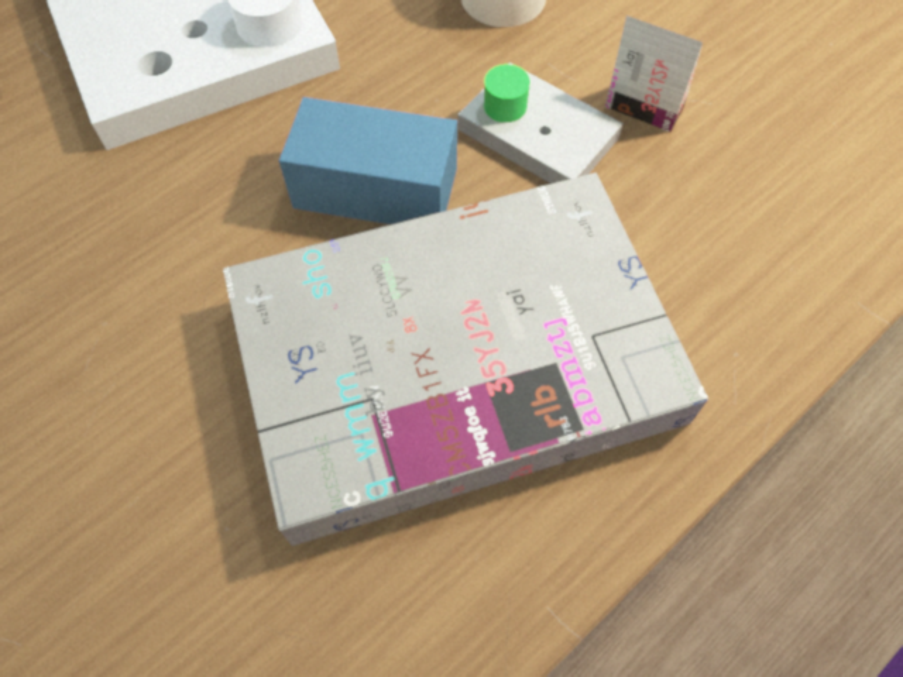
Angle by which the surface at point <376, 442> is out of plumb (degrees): 90
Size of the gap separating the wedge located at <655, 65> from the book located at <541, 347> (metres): 0.087
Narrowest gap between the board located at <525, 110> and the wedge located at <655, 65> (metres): 0.019
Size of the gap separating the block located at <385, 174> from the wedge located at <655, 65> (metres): 0.121
